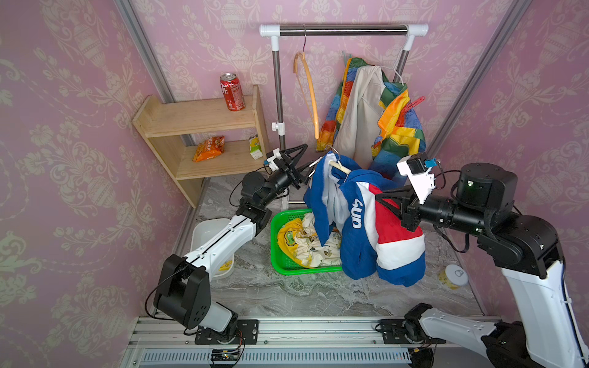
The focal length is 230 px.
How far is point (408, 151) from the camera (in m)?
0.713
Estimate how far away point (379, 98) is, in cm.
74.0
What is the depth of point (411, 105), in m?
0.654
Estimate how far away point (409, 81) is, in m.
0.894
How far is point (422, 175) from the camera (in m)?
0.416
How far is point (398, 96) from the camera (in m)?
0.672
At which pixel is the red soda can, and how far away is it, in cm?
(233, 95), 76.8 cm
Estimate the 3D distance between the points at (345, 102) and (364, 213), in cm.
49.2
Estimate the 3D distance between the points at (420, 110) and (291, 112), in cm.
56.5
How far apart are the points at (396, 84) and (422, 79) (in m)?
0.291
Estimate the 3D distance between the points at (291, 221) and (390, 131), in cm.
51.3
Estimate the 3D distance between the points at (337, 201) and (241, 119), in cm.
43.9
